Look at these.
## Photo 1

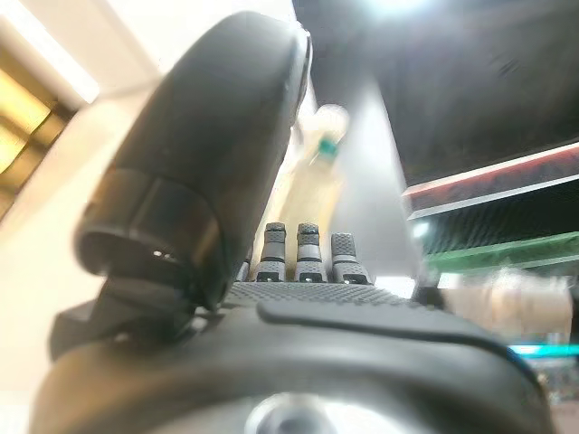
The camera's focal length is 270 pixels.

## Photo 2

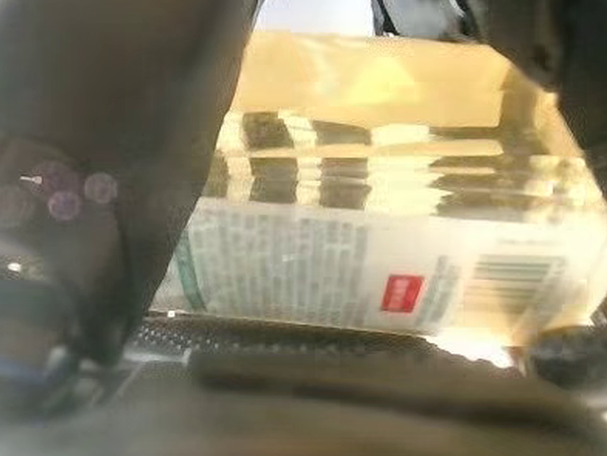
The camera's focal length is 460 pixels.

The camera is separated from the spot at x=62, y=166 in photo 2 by 1.9 inches.
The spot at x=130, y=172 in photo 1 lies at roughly 2.1 inches from the camera.
